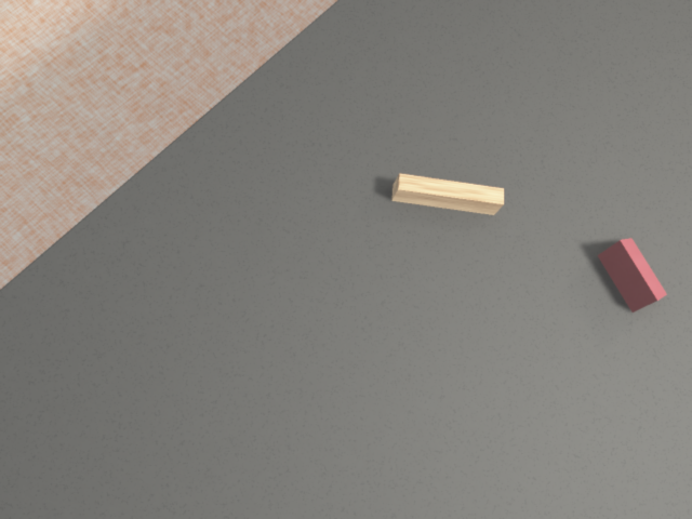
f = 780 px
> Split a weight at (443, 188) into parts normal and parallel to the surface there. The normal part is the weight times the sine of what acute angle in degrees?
89 degrees.
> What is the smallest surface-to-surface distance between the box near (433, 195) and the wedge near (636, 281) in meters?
0.114 m.
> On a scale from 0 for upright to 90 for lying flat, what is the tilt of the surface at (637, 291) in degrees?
0 degrees.
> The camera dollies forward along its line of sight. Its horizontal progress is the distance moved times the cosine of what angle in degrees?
70 degrees.
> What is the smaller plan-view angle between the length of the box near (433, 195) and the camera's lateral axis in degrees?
5 degrees.
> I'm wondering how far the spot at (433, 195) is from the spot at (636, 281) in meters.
0.214 m.
